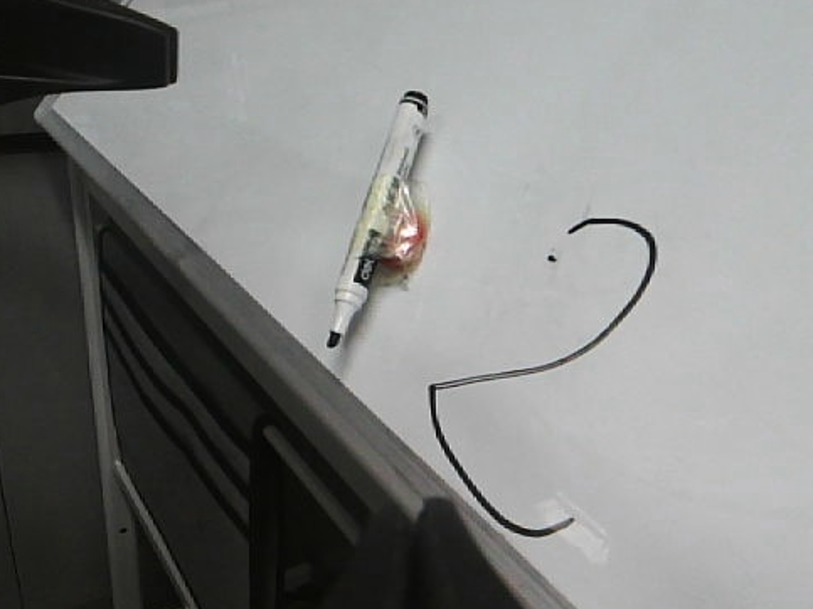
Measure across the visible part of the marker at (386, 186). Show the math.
Real size ≈ 13.1 cm
Edges: (333, 346), (418, 93)
Apparent size = √((418 - 333)² + (346 - 93)²) = 267 px
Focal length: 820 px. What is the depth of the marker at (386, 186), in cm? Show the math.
Distance from the camera = focal length · real size / apparent size = 820 · 13.1 / 267 = 40.2 cm
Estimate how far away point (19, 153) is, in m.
0.878
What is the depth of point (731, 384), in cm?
26.8
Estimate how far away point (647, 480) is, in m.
0.270
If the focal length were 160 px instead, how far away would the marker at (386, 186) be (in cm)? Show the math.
Distance from the camera = focal length · real size / apparent size = 160 · 13.1 / 267 = 7.9 cm
